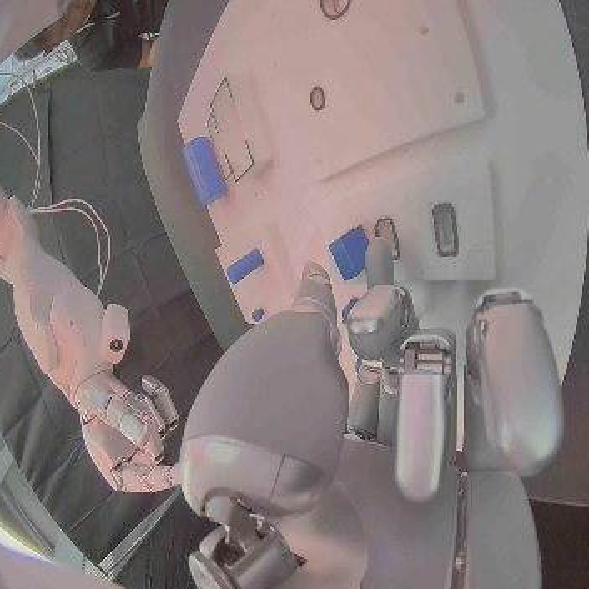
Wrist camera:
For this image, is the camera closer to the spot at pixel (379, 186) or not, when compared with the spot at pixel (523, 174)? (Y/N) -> N.
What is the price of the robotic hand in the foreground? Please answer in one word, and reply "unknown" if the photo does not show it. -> Unknown
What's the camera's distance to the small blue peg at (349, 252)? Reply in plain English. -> Around 13.3 cm.
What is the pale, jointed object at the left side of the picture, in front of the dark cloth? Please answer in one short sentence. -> It is another robotic arm with a hand.
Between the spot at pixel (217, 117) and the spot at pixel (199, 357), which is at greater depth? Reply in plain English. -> The spot at pixel (199, 357) is further.
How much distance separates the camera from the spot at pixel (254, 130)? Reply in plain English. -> It's about 17.0 cm away.
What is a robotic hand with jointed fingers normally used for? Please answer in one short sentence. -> It is normally used for grasping and manipulating objects.
